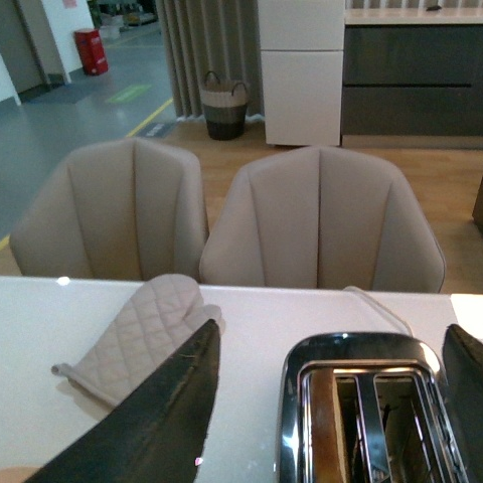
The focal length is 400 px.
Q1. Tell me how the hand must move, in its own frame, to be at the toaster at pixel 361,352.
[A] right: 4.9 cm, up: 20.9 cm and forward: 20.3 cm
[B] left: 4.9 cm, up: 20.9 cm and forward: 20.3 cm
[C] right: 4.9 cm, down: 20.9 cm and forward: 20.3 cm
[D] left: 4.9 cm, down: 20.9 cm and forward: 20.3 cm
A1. C

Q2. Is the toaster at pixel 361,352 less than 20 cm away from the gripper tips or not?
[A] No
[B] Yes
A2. A

